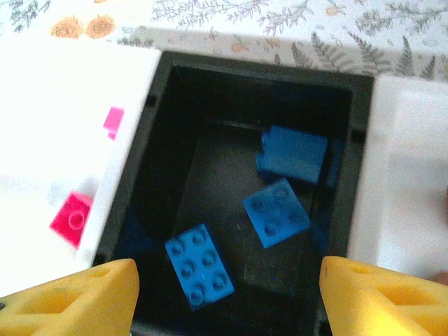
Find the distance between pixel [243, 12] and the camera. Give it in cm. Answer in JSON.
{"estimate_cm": 25.4}
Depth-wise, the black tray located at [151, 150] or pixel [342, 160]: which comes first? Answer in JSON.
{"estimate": "pixel [342, 160]"}
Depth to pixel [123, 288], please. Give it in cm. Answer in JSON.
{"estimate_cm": 8.2}
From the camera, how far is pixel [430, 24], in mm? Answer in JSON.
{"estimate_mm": 222}
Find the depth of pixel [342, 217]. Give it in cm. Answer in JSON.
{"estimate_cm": 12.5}
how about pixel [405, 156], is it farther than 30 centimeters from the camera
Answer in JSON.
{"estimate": false}
